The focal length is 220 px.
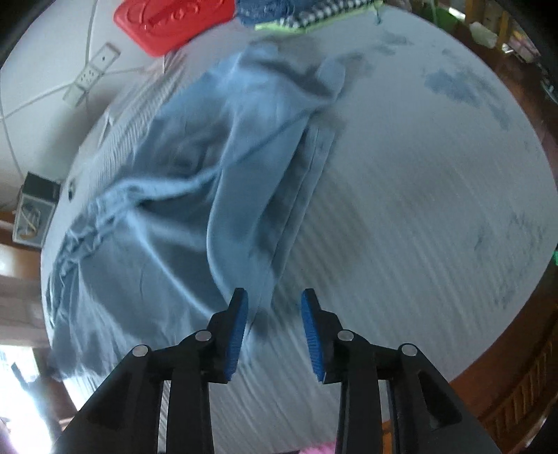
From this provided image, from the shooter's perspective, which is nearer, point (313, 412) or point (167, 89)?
point (313, 412)

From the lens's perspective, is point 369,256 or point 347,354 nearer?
point 347,354

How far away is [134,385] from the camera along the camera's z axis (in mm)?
46

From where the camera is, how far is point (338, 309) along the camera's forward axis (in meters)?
0.149

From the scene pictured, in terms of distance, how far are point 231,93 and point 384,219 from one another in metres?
0.215

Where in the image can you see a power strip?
(91,75)

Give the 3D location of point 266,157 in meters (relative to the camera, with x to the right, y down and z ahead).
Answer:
(-0.008, -0.067, 0.174)

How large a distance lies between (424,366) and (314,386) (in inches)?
4.58

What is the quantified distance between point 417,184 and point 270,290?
14.9 centimetres

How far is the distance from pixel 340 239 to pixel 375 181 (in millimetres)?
56

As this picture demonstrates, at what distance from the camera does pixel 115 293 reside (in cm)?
21.5

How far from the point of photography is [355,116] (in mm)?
171

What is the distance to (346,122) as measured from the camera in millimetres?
173

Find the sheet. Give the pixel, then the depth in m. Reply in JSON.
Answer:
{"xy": [418, 209], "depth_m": 0.142}

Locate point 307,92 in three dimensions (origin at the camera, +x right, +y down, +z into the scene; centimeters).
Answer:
(3.2, -14.8, 18.2)

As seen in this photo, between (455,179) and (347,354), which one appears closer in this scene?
(347,354)

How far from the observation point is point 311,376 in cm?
14.3

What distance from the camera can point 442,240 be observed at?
131 mm

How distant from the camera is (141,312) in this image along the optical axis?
0.200 m
